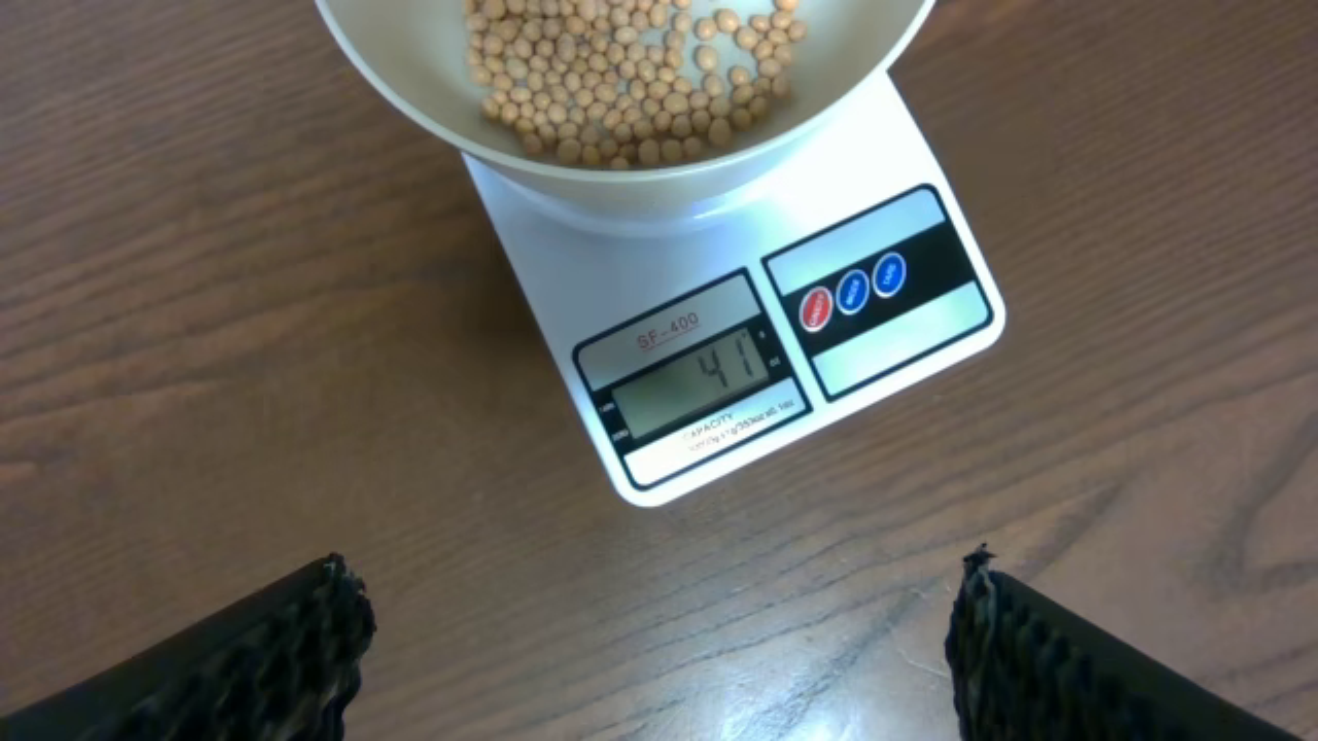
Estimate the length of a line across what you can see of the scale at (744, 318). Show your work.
Real size: about 15.1 cm
Edge pixels: (546, 340), (934, 158)
Size in pixels = sqrt((934 - 546)^2 + (340 - 158)^2) = 429 px
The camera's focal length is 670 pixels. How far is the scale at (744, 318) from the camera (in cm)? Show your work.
Distance from the camera = focal length * real size / size in pixels = 670 * 15.1 / 429 = 23.6 cm
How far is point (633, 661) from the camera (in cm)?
23.8
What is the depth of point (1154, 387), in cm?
24.5
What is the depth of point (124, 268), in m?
0.260
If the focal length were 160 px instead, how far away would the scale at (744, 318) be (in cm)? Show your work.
Distance from the camera = focal length * real size / size in pixels = 160 * 15.1 / 429 = 5.6 cm
